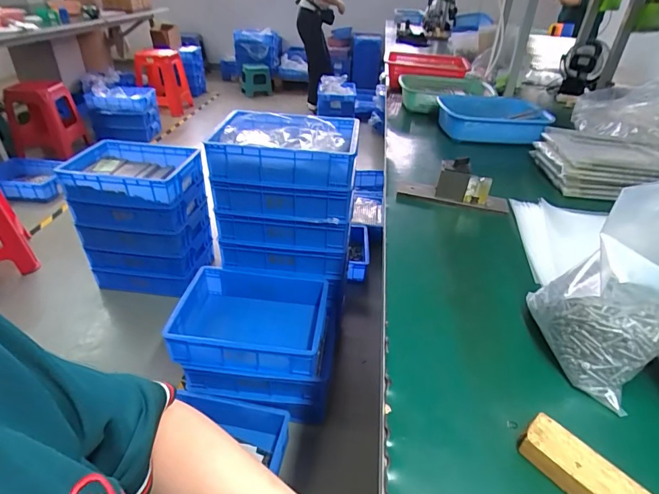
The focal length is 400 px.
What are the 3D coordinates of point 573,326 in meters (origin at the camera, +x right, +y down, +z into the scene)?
(0.266, 0.087, 0.439)

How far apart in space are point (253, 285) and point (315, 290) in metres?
0.201

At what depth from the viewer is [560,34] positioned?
153.7 centimetres

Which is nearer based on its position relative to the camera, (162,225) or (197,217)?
(162,225)

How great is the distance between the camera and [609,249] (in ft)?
1.308

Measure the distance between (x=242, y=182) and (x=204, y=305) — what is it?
1.431ft

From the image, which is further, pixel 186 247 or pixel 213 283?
pixel 186 247

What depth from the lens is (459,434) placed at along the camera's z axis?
396 mm

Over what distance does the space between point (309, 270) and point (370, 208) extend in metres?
0.866

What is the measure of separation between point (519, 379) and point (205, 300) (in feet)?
3.350

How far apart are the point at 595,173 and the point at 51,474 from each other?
93.9 cm

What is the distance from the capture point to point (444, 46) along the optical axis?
217.2cm

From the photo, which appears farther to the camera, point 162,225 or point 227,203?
point 162,225

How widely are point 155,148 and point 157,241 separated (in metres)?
0.388

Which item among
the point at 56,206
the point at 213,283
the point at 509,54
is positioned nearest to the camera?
the point at 213,283

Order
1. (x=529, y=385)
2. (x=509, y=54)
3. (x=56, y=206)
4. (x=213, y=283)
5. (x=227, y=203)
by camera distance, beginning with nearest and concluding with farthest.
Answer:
(x=529, y=385) → (x=227, y=203) → (x=213, y=283) → (x=509, y=54) → (x=56, y=206)

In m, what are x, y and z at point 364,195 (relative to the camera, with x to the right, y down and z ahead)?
(0.190, -0.277, 2.169)

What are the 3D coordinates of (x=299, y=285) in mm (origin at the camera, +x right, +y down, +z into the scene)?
(-94, 120, 1272)

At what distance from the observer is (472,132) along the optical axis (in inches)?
41.81

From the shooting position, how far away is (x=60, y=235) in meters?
2.057

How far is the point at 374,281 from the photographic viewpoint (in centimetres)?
170.5

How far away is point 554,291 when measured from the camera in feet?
1.564

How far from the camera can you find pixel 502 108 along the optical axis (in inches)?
41.22
